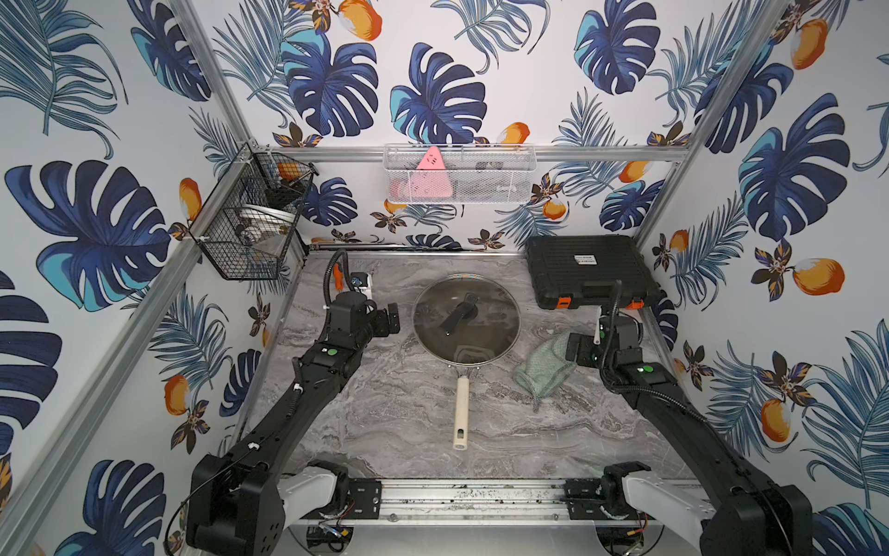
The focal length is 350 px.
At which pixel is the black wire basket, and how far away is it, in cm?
(254, 207), 80.5 cm
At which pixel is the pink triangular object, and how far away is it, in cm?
(431, 174), 94.2 cm
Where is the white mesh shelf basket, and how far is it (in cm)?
(472, 173), 103.2 cm
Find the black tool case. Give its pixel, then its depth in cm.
(597, 271), 111.4 cm
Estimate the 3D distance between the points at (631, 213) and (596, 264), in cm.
21.5
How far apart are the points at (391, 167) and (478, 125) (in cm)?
25.9
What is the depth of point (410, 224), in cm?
118.3
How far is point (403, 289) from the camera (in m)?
1.153
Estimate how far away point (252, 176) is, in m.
0.920
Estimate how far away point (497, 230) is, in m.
1.196
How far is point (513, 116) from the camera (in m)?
0.886
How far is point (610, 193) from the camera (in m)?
1.068
